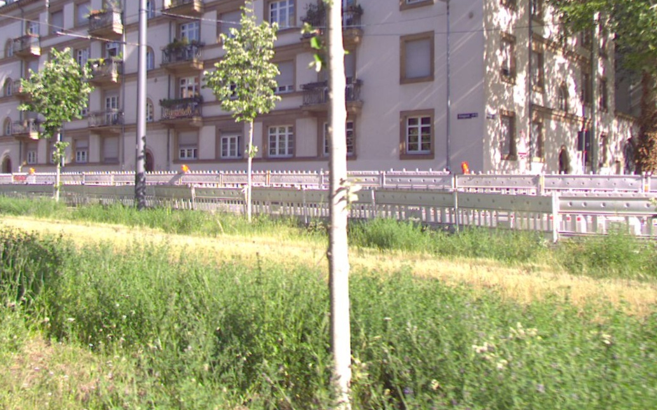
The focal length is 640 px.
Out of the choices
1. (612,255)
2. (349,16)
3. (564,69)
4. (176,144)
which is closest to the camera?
(349,16)

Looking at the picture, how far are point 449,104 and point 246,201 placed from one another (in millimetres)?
11262

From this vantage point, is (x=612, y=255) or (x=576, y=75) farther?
(x=576, y=75)

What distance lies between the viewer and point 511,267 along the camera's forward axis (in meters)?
10.9

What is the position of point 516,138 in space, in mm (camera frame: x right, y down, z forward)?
(8022, -2806, 27944)

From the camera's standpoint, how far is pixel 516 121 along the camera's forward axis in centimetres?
2797

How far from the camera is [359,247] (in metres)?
13.0

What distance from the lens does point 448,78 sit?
2598 centimetres

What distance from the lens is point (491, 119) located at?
25.8 m

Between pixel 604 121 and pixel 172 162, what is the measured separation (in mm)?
25554

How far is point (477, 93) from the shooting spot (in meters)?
25.3

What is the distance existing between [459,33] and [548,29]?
299 inches

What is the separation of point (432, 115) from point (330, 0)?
23935 millimetres

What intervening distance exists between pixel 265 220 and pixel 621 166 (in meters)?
31.8

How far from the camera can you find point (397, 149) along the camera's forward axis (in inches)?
1086

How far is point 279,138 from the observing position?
32.0 metres

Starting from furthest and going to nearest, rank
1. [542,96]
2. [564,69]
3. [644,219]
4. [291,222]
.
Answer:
[564,69]
[542,96]
[291,222]
[644,219]

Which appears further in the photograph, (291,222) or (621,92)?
(621,92)

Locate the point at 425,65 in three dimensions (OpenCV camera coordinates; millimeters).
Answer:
(4053, -5727, 26865)

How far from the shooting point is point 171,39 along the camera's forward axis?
3666 cm

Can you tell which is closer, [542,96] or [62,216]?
[62,216]

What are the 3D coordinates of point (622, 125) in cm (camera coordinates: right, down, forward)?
(1858, -498, 4187)

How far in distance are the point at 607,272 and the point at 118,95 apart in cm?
3577
